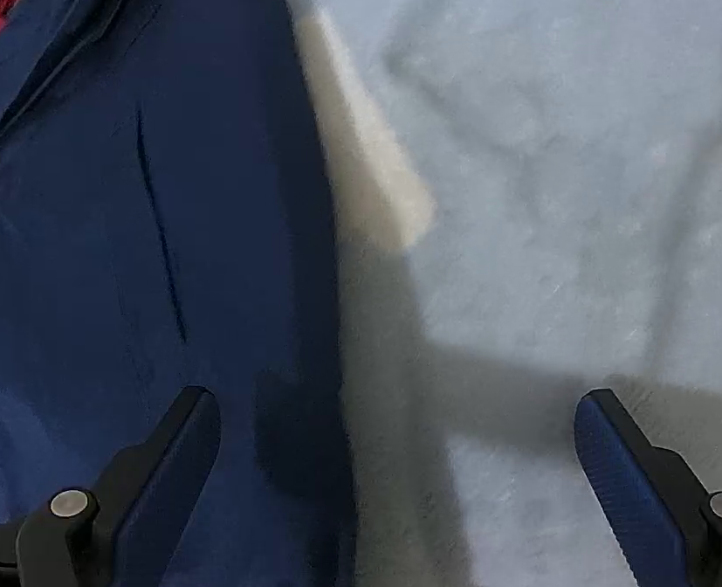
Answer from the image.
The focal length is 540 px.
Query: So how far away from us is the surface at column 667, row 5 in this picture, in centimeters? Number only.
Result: 11
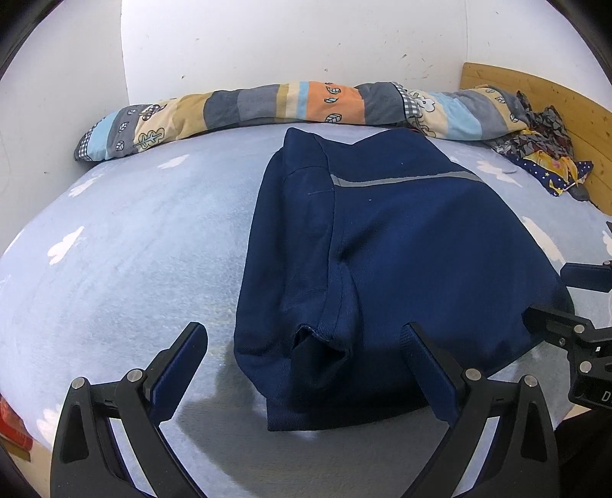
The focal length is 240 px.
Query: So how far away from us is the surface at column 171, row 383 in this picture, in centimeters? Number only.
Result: 7
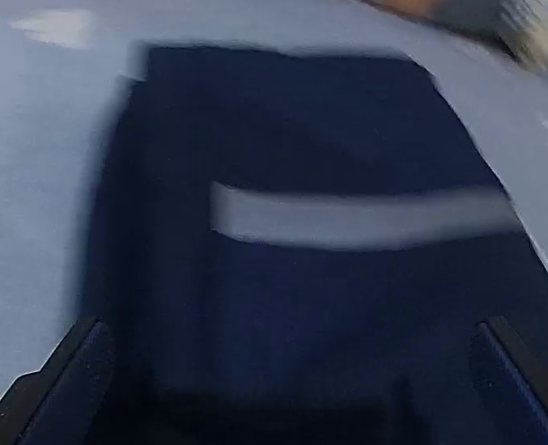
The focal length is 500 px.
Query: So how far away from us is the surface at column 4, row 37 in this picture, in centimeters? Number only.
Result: 37
